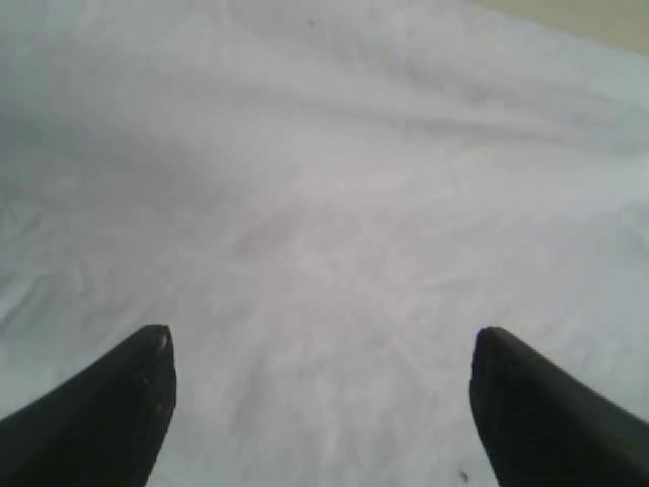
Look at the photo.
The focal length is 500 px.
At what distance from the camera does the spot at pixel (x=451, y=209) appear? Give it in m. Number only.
0.196
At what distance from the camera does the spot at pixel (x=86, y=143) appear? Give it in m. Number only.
0.184
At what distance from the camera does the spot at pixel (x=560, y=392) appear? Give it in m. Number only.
0.087
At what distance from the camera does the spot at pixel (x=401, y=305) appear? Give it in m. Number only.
0.197
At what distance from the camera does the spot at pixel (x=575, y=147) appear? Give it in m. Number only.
0.193
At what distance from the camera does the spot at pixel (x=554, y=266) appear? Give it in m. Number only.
0.192
